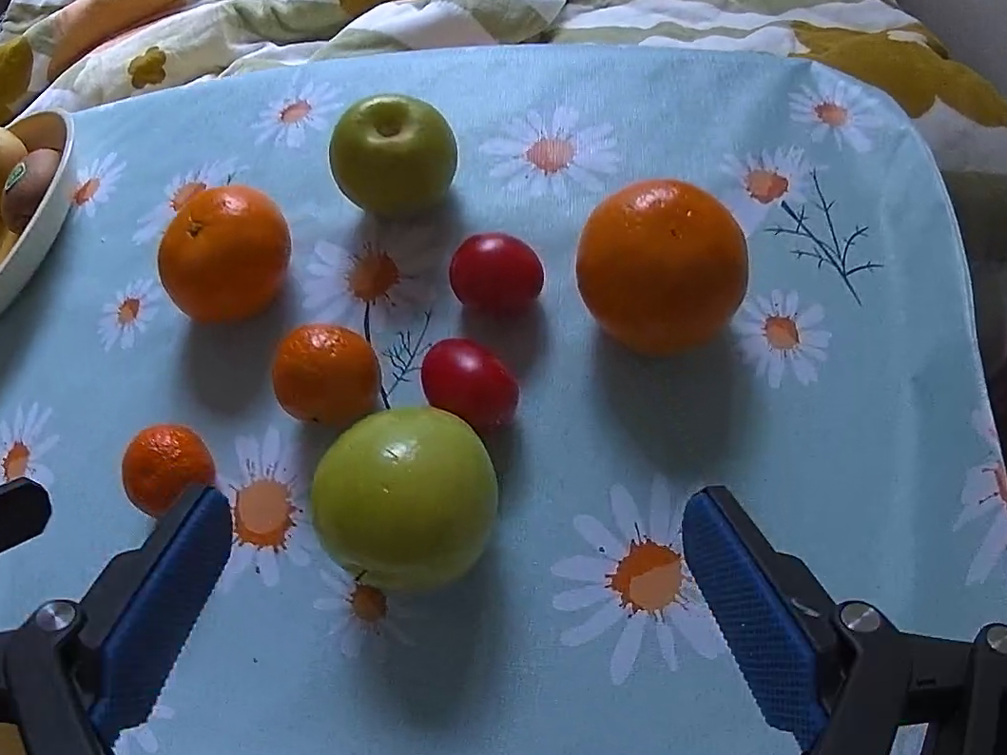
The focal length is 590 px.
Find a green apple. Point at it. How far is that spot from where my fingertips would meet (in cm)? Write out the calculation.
Where the fingertips would meet: at (456, 496), depth ≈ 12.9 cm
Green apple: at (405, 489), depth ≈ 14.3 cm
Forward = object depth - fingertip depth = 14.3 - 12.9 = 1.4 cm
Right of the fingertips ≈ -1.3 cm
Down from the fingertips ≈ 0.2 cm
Distance = sqrt(forward^2 + right^2 + down^2) = sqrt(1.4^2 + (-1.3)^2 + 0.2^2) = 1.9 cm
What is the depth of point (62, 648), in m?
0.060
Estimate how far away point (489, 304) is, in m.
0.205
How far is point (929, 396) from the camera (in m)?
0.156
